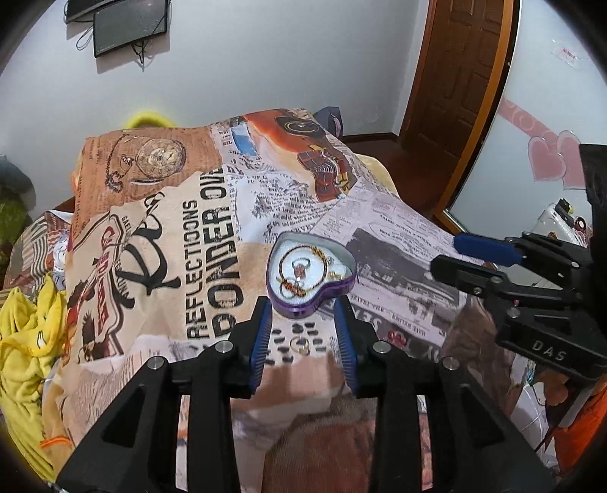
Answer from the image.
**Nearer to camera: the purple heart-shaped tin at (344, 284), or the printed bedspread at (190, 242)?**
purple heart-shaped tin

**I need the width of the purple heart-shaped tin at (344, 284). I need it in metres.**
0.096

**Tell me how far it is between the printed bedspread at (190, 242) and the wooden door at (462, 76). I need it in metres.**
2.004

